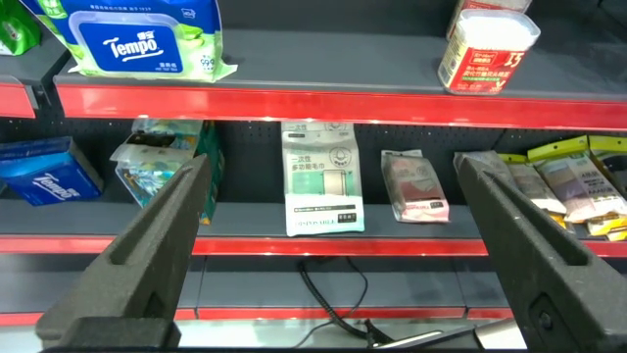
(1) Kindly provide the distance between the spot at (487, 49) and the spot at (321, 58). Give it in cm.
Solution: 20.4
(2) Say the depth of the spot at (487, 49). Give it in cm.
Solution: 36.1
(3) Which one is farther, camera-wise: the spot at (231, 305) or the spot at (429, 199)?
Solution: spot at (231, 305)
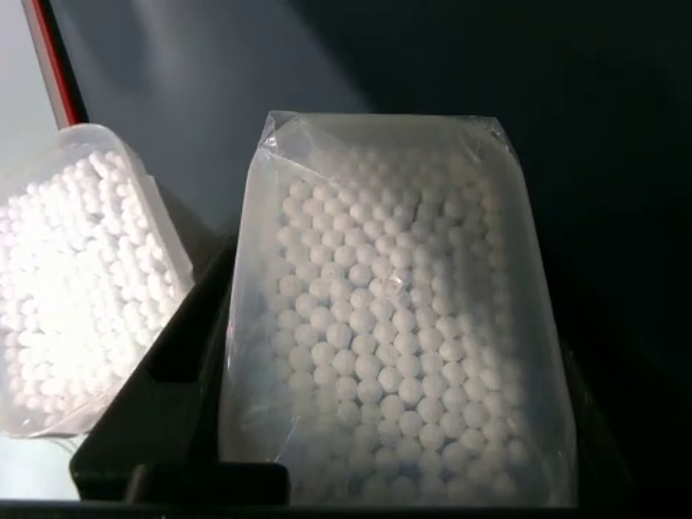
(4) Kindly provide the distance between the spot at (433, 143) and the spot at (156, 441). Give it in cm.
Solution: 7.8
(5) Say the depth of the spot at (567, 61). Give it in cm.
Solution: 22.0
(6) Which one is farther, camera-wise: the spot at (211, 118) or the spot at (433, 143)?
Solution: spot at (211, 118)
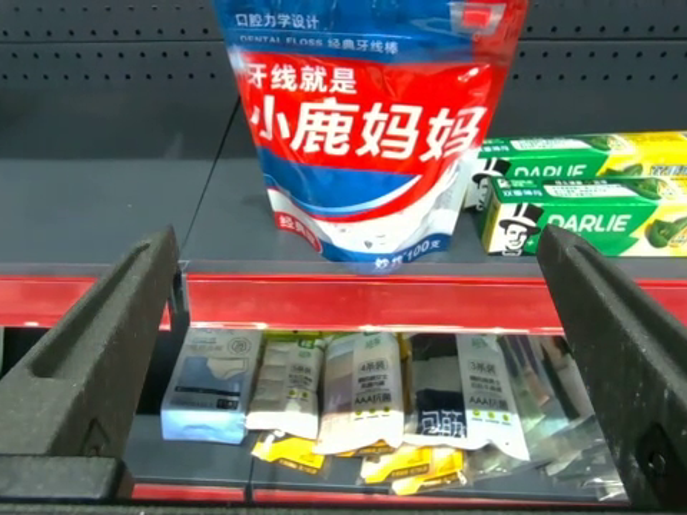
(7) Kindly provide the distance between the spot at (241, 372) and the spot at (550, 366). Give it in cm.
Solution: 47.0
(8) Say the depth of the spot at (57, 142). Give it in cm.
Solution: 45.9
(9) Which one is farther, camera-wise: the spot at (216, 103) or the spot at (550, 366)?
Solution: spot at (550, 366)
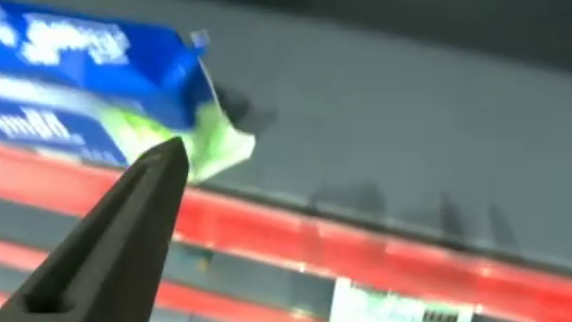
(10) Kindly provide the distance between the spot at (265, 11) and the spot at (474, 24). Give it in cm.
Solution: 14.8
(11) Say the depth of the spot at (185, 66). Give it in cm.
Solution: 20.8
(12) Which one is farther, camera-wise: the spot at (265, 11) or the spot at (6, 44)?
Solution: spot at (265, 11)
